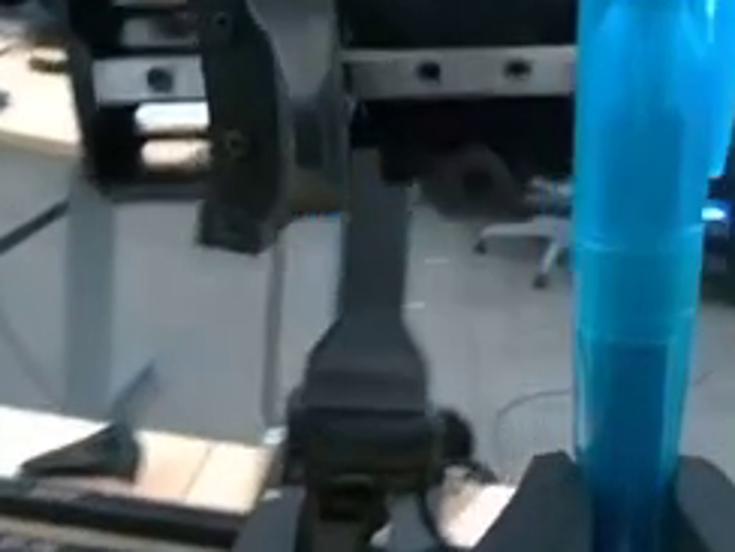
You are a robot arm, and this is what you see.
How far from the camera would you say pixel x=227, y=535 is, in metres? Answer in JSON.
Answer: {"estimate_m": 0.636}
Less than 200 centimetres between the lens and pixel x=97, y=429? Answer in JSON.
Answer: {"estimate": true}
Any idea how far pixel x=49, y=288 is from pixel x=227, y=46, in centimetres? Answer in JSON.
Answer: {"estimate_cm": 289.3}
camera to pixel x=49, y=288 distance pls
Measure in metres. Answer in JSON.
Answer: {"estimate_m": 2.972}
